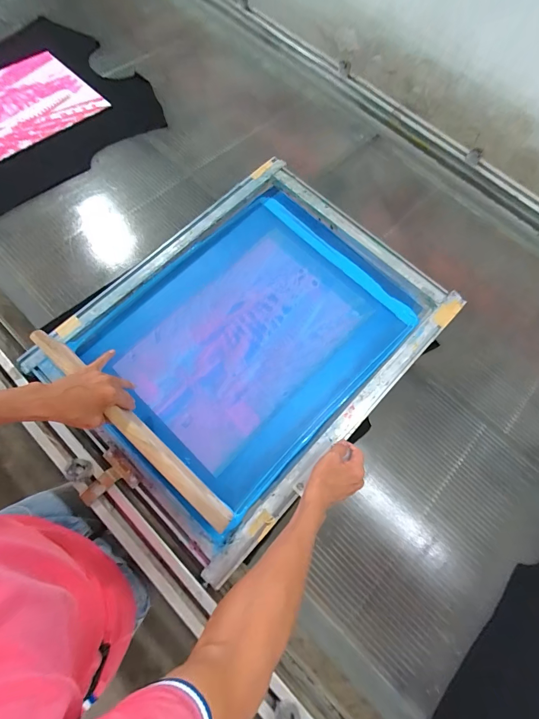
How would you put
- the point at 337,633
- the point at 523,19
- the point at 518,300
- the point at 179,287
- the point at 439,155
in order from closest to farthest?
the point at 337,633 < the point at 179,287 < the point at 518,300 < the point at 439,155 < the point at 523,19

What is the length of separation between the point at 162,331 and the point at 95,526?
38.9 centimetres

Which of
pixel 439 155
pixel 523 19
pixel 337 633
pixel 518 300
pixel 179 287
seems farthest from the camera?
pixel 523 19

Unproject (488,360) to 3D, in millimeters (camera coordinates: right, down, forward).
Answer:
(501, 2, 754)

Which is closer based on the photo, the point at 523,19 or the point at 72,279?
the point at 72,279

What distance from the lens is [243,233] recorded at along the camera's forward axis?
783mm

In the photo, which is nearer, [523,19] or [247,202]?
[247,202]

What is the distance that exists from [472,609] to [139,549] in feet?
1.959

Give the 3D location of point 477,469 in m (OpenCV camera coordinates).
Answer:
(0.432, 0.229, 0.684)

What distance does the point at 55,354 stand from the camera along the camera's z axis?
1.782 ft

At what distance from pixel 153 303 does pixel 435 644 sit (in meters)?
0.815

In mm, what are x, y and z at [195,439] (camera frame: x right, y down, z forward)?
(-143, 155, 639)

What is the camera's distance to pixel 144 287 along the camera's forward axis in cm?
70.1

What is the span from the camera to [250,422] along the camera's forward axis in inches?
25.89

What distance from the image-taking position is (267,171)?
2.600 feet

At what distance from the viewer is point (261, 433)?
650 mm

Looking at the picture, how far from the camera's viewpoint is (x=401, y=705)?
537 millimetres

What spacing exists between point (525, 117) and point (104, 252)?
1744 millimetres

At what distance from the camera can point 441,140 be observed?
37.54 inches

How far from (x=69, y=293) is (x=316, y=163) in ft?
2.581

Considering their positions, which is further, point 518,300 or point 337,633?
point 518,300

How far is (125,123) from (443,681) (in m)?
1.365

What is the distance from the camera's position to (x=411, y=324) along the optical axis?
28.40 inches
